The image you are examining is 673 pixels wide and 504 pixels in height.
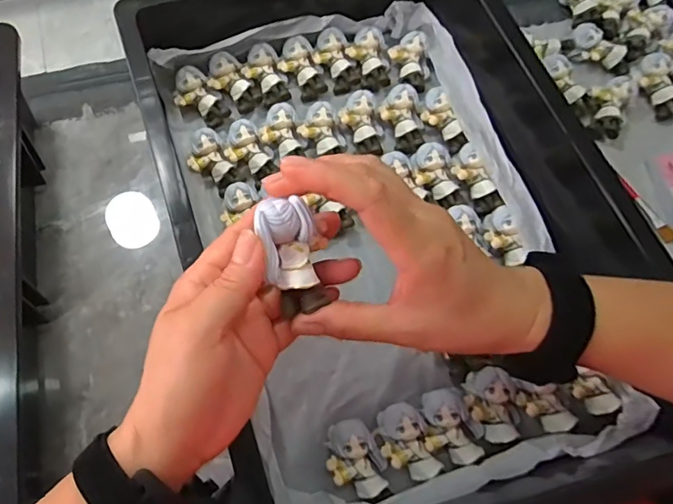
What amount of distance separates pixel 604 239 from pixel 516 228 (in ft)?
0.210

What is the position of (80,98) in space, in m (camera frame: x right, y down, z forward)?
(-0.249, -0.150, 0.460)

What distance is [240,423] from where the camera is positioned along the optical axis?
0.264 meters

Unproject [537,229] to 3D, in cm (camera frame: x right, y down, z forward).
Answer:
(15.1, -1.8, 44.7)

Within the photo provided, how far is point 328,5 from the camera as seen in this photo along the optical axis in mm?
527

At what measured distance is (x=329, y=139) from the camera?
45.8 cm

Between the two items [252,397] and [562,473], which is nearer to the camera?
[252,397]

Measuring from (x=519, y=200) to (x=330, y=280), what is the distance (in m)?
0.234

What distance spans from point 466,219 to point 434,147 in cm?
7.0

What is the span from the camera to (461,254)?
26.5 cm

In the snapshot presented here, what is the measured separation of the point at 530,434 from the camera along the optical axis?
0.409 meters

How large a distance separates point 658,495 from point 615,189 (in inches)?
16.42

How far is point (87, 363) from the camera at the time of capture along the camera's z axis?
373 mm

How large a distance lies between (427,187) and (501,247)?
0.253 feet

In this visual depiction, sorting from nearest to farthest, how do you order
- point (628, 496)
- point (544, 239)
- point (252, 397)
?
point (252, 397)
point (544, 239)
point (628, 496)

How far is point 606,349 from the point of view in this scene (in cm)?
30.1

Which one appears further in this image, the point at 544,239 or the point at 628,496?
the point at 628,496

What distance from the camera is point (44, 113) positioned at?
0.442m

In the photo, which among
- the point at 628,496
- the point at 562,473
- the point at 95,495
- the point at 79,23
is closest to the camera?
the point at 95,495

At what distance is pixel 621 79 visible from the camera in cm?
53.3

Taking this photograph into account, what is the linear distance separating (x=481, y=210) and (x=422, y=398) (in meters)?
0.171

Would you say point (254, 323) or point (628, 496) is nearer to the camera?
point (254, 323)

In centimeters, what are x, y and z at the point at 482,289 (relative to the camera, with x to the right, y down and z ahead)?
(6.8, 1.8, 27.5)
